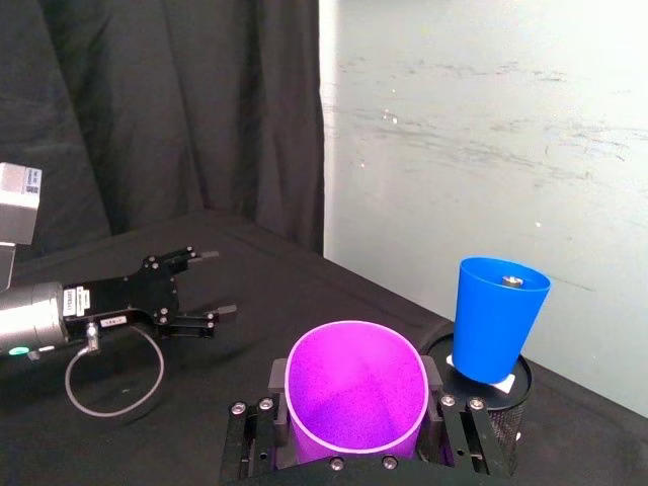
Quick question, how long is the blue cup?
97 mm
